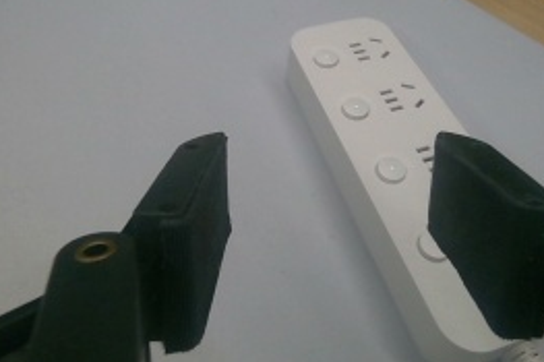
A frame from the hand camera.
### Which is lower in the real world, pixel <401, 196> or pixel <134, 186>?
Pixel <134, 186>

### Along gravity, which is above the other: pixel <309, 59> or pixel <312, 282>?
Pixel <309, 59>

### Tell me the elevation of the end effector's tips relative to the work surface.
0.122 metres

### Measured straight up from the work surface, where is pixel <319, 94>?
0.032 metres

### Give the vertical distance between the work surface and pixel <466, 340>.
0.033 metres

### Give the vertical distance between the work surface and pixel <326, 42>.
0.032 metres

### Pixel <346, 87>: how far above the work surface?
0.032 metres

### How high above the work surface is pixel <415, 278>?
0.032 metres

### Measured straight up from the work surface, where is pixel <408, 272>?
0.031 metres

